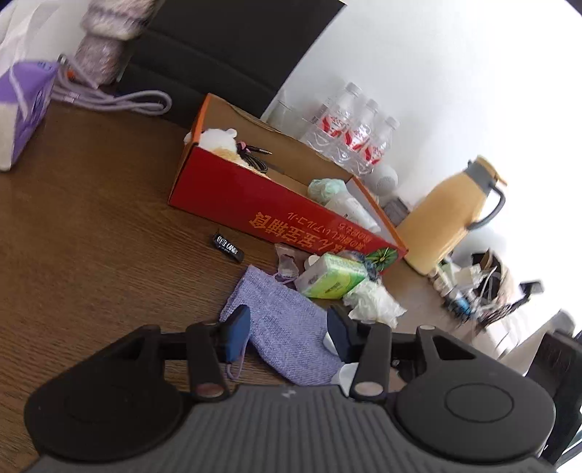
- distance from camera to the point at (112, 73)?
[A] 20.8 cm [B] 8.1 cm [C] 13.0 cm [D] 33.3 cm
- D
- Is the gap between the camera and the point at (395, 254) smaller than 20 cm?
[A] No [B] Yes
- A
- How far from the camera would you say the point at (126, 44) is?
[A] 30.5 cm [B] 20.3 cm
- A
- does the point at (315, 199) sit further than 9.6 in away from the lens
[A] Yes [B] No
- A
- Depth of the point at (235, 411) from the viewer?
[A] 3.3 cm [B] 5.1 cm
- B
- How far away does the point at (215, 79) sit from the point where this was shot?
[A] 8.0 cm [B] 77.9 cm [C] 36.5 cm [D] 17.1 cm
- C
